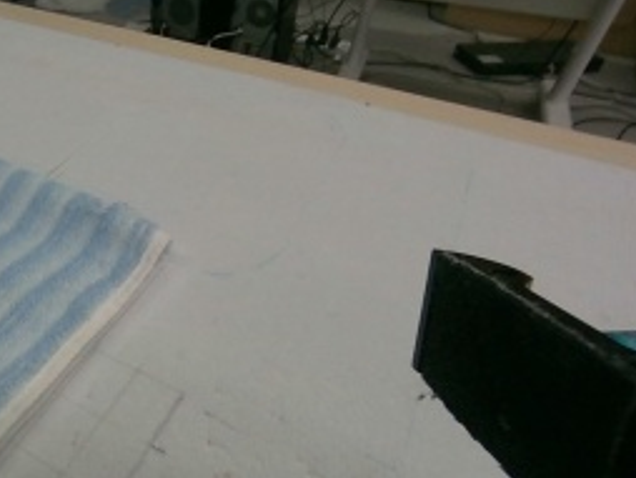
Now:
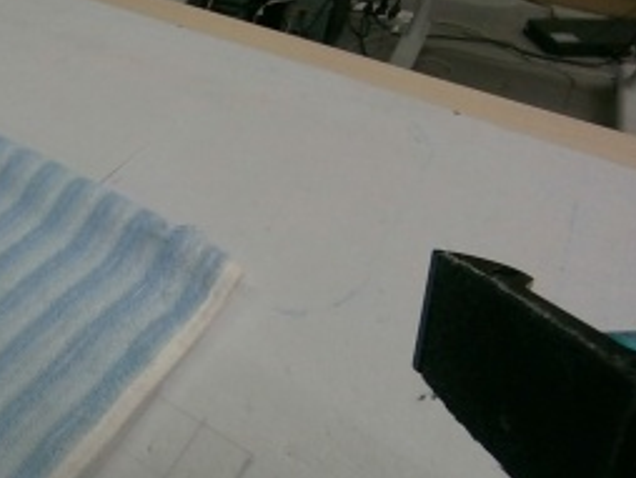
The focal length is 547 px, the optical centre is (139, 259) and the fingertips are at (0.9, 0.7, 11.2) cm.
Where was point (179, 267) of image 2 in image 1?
[114, 239]
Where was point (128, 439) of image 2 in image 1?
[69, 385]
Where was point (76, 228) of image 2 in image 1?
[19, 213]
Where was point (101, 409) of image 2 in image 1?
[42, 360]
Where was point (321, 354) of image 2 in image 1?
[246, 306]
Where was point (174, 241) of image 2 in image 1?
[108, 217]
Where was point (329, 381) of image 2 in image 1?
[253, 328]
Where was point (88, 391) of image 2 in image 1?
[31, 346]
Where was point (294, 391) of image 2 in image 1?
[221, 338]
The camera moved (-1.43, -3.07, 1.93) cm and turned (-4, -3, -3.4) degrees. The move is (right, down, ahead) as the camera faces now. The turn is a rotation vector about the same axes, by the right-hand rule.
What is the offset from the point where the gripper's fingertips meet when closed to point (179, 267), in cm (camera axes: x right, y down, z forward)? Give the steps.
In image 1: (114, 239)
Lens distortion: small
Without the rotation = (114, 239) rotated by (4, 3, 3.4) degrees = (145, 200)
Shift in y = 200 - 267 = -67 px
Pixels from centre = 200 - 259 = -59 px
Depth = (focal length * move down - pixels from centre * move ahead) / shift = (547 * (-3.07) - (-59) * 1.93) / (-67) = (-1679.29 - (-113.87)) / (-67) = -1565.42 / (-67) = 23.4 cm
Right of the camera = (x - centre x) * depth / focal length = (179 - 139) * 23.4 / 547 = 1.7 cm
Down from the camera = (y - centre y) * depth / focal length = (267 - 259) * 23.4 / 547 = 0.3 cm
Offset = (right, down, depth) - fingertips = (1.7, 0.3, 23.4) - (0.9, 0.7, 11.2) = (0.8, -0.4, 12.2) cm
Between the fingers? no
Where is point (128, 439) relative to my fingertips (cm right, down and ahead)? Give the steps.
In image 1: (69, 385)
Lens distortion: small
Without the rotation = (69, 385) rotated by (4, 3, 3.4) degrees = (93, 341)
Shift in y = 341 - 439 = -98 px
Pixels from centre = 341 - 259 = 82 px
Depth = (focal length * move down - pixels from centre * move ahead) / shift = (547 * (-3.07) - 82 * 1.93) / (-98) = (-1679.29 - 158.26) / (-98) = -1837.55 / (-98) = 18.8 cm
Right of the camera = (x - centre x) * depth / focal length = (128 - 139) * 18.8 / 547 = -0.4 cm
Down from the camera = (y - centre y) * depth / focal length = (439 - 259) * 18.8 / 547 = 6.2 cm
Offset = (right, down, depth) - fingertips = (-0.4, 6.2, 18.8) - (0.9, 0.7, 11.2) = (-1.3, 5.5, 7.6) cm
Between the fingers? no
